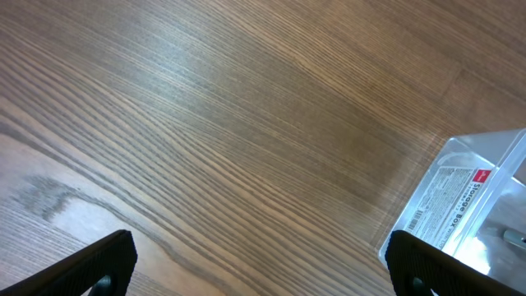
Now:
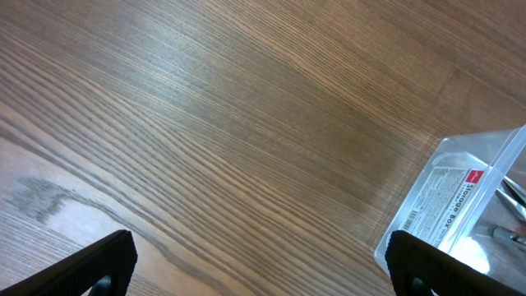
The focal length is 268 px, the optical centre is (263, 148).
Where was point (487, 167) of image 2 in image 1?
[494, 167]
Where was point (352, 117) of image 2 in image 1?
[356, 118]
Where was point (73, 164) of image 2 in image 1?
[78, 163]
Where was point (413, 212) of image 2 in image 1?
[419, 212]
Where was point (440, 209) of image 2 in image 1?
[446, 208]
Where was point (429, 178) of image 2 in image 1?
[435, 177]
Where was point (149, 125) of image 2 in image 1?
[153, 124]
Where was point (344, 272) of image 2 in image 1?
[348, 273]
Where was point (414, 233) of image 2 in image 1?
[419, 232]
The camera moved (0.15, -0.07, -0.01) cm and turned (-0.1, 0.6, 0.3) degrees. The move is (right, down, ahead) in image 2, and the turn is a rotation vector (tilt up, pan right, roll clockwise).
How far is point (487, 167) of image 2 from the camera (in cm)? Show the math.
In image 1: (494, 167)
Lens distortion: small
Without the rotation = (494, 167) rotated by (0.1, -0.6, -0.3) degrees = (489, 165)
Disparity in x = 489 − 487 = 2 px, too small to triangulate
Depth by eye ≈ 21.1 cm
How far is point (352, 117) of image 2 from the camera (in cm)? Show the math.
In image 1: (356, 118)
Lens distortion: small
Without the rotation = (356, 118) rotated by (0.1, -0.6, -0.3) degrees = (353, 117)
Disparity in x = 353 − 352 = 1 px, too small to triangulate
Depth by eye ≈ 29.0 cm
